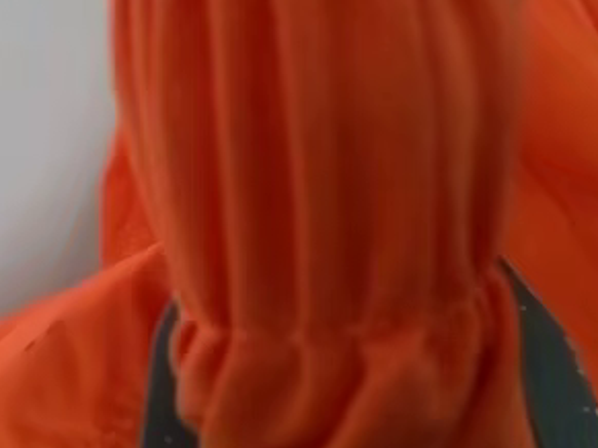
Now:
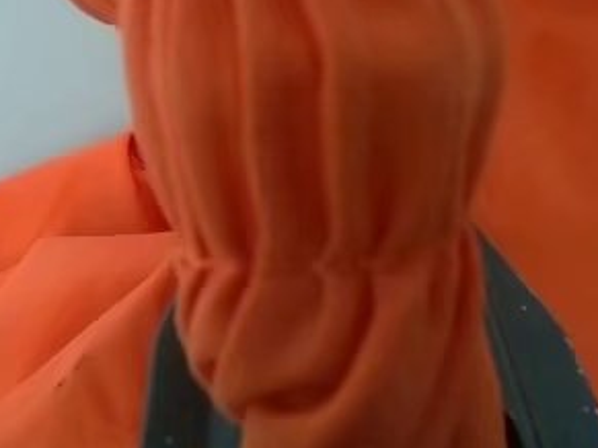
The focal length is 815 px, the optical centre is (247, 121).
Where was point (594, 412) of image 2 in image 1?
on the gripper
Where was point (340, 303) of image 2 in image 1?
moved
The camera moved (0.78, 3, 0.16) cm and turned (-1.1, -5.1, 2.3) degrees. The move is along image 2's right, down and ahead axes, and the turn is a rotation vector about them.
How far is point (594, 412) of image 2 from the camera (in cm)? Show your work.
Same point in image 1: it moves with the camera, so can't triangulate
Estimated depth ≈ 6.6 cm
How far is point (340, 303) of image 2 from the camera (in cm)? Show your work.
Same point in image 1: it moved, so can't triangulate
Estimated depth ≈ 6.6 cm
